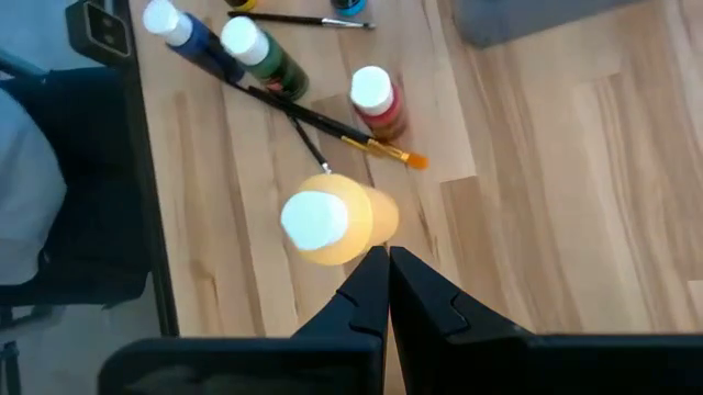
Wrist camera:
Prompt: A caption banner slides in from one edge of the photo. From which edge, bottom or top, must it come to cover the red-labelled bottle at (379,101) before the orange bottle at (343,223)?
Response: top

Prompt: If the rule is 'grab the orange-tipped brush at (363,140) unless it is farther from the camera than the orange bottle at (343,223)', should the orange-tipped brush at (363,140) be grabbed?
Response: no

